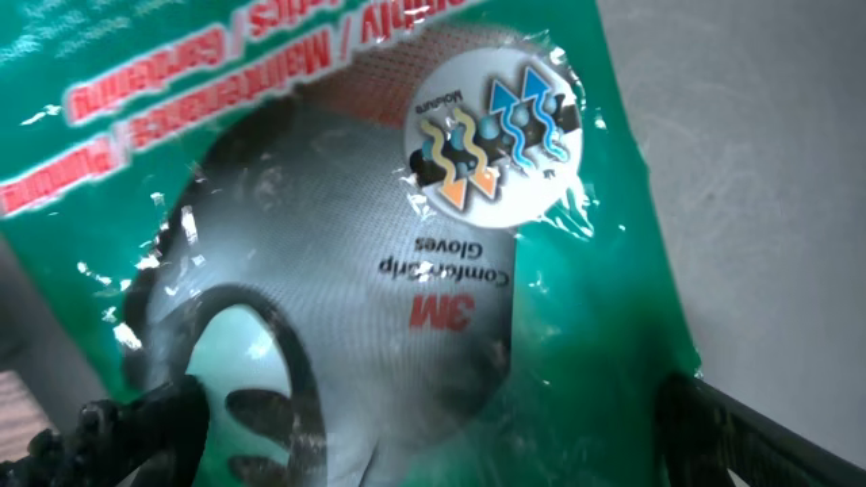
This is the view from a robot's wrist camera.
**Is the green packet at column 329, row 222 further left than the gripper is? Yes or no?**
Yes

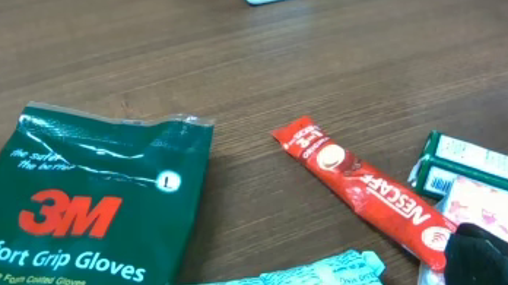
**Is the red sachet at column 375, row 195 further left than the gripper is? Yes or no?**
No

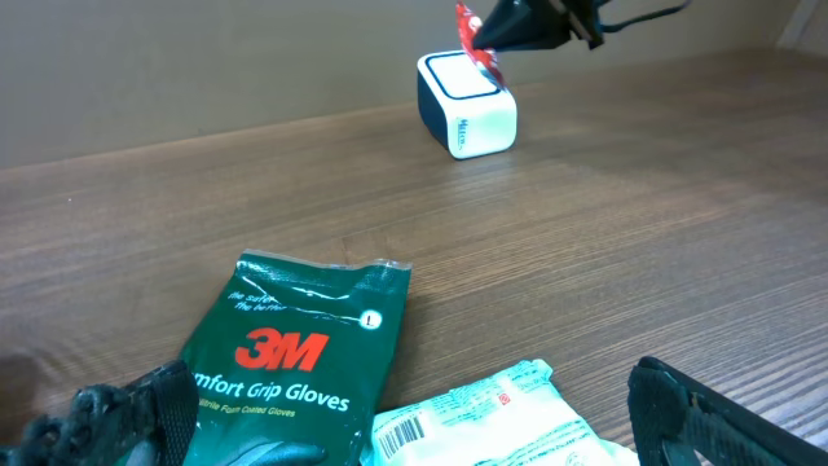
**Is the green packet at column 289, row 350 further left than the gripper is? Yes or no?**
Yes

